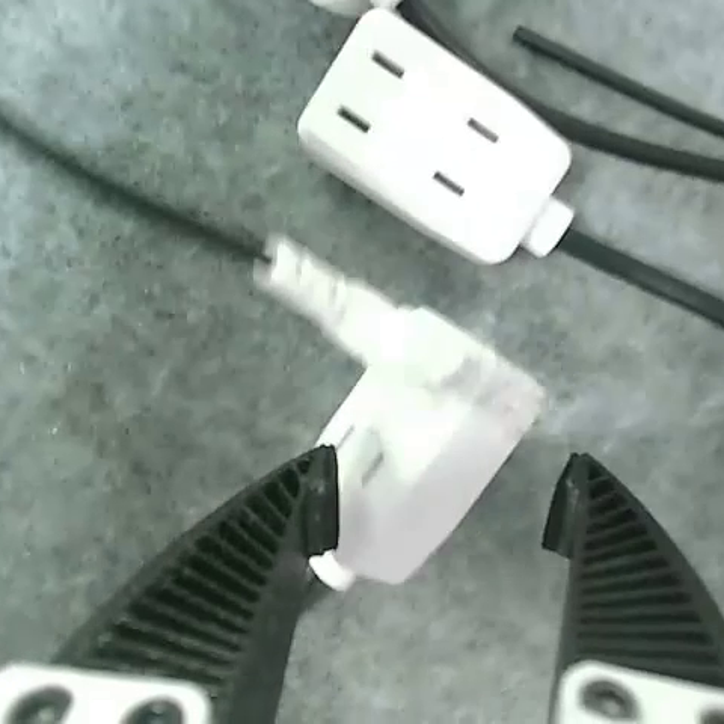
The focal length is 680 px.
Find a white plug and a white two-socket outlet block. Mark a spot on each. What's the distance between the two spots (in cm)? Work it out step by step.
White plug: at (438, 411), depth ~ 12.4 cm
White two-socket outlet block: at (404, 121), depth ~ 12.9 cm
Offset in the image plane ~ 5.5 cm
Depth offset = 12.9 - 12.4 = 0.5 cm
Straight-line distance = sqrt(offset in the image plane**2 + depth offset**2) = sqrt(5.5**2 + 0.5**2) = 5.5 cm
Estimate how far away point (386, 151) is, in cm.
12.9
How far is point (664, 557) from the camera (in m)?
0.098
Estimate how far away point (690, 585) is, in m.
0.093
